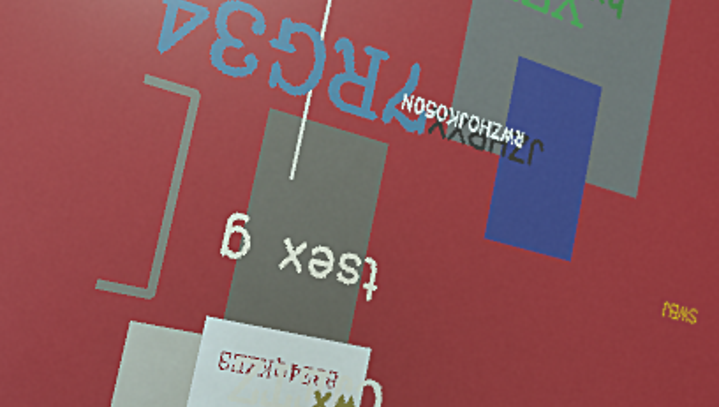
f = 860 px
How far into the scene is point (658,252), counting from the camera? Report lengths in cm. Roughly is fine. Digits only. 30
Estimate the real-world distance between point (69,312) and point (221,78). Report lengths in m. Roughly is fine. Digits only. 0.07
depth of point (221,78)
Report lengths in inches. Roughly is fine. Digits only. 9
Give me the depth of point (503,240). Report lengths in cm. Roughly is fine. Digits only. 27
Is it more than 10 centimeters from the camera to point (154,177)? Yes.
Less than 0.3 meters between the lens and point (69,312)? Yes.
